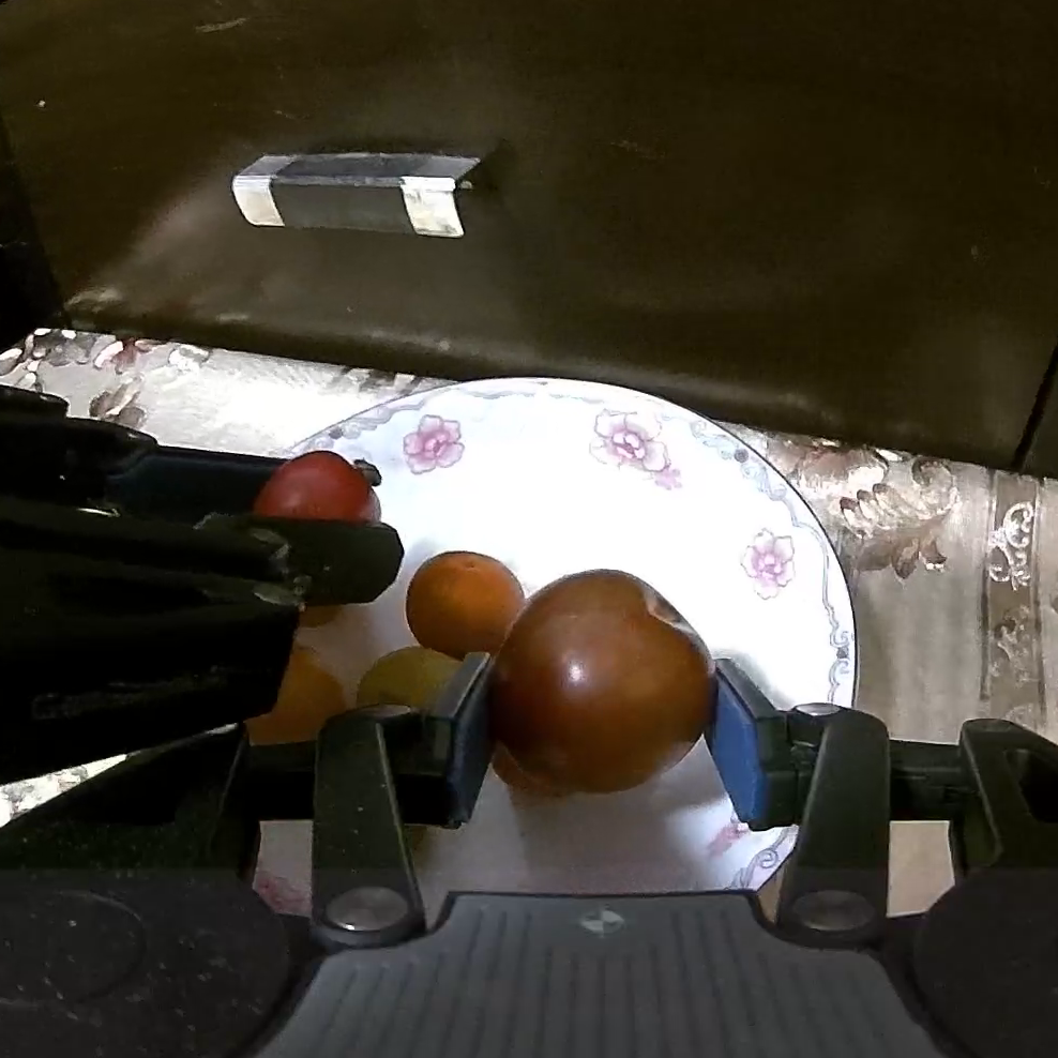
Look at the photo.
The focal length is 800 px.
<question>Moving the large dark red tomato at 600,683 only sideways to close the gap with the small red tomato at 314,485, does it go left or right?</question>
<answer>Left.</answer>
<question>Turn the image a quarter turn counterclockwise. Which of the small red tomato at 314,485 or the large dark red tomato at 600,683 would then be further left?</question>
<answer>The small red tomato.</answer>
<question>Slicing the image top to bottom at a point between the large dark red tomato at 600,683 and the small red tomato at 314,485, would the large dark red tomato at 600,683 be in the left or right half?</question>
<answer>Right.</answer>
